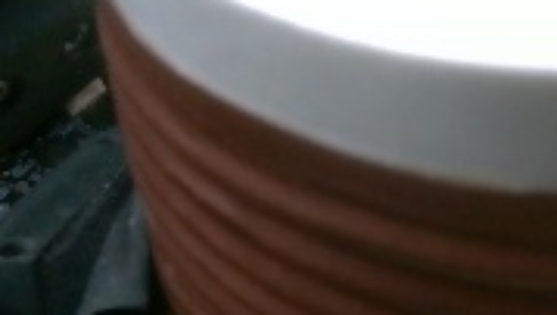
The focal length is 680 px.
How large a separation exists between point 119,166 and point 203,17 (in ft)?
0.137

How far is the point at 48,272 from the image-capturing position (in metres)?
0.069

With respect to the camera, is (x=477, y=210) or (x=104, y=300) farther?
(x=104, y=300)

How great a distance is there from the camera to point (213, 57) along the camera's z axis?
47 millimetres

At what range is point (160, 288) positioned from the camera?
0.076 meters

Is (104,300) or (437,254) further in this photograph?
(104,300)

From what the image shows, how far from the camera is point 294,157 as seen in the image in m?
0.047

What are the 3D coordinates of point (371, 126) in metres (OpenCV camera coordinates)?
(0.006, -0.002, 0.043)

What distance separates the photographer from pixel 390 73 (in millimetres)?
40

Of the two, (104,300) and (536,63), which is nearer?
(536,63)

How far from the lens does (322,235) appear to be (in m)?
0.049

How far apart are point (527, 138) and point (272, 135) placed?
17 millimetres

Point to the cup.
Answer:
(533, 201)

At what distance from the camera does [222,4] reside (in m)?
0.044

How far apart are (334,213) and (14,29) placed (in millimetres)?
106

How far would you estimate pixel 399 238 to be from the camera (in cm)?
4.7

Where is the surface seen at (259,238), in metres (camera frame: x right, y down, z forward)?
(-0.001, 0.006, 0.053)
